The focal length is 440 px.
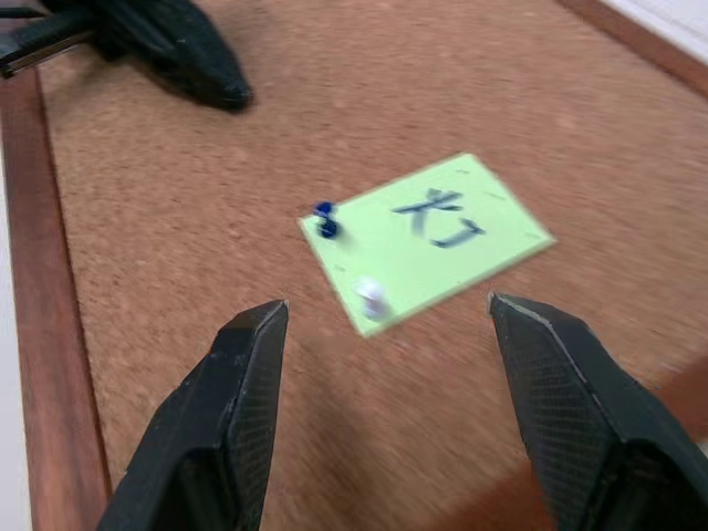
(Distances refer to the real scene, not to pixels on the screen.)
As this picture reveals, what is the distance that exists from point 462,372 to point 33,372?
0.126 meters

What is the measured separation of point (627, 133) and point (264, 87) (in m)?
0.155

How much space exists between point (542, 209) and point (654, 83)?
0.096m

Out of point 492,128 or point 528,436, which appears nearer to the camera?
point 528,436

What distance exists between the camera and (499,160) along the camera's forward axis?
0.169 metres

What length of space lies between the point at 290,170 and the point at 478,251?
0.077m

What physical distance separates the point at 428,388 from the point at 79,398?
9.9 centimetres

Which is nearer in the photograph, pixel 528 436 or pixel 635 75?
pixel 528 436

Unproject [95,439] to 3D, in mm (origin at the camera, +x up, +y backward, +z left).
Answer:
(-47, -117, 69)

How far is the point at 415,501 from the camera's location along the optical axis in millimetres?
109

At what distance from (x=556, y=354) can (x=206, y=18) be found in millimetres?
192

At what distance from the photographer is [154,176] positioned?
6.67 inches

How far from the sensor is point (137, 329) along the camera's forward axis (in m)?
0.136

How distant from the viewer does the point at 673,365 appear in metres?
0.125

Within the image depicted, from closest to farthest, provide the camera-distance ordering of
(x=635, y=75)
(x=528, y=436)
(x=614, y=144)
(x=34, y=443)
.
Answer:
(x=528, y=436), (x=34, y=443), (x=614, y=144), (x=635, y=75)

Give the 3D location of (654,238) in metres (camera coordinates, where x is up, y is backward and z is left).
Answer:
(0.010, -0.149, -0.105)

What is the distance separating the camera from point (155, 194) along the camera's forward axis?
16.5cm

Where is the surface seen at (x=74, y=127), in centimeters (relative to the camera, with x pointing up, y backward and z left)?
(6.1, -18.6, 11.9)

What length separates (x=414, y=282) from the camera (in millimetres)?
142

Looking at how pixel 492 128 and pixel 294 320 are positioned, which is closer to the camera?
pixel 294 320

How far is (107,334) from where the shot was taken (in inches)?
5.31

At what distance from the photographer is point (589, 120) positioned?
0.180 m

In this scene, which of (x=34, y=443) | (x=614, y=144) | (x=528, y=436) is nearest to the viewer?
(x=528, y=436)
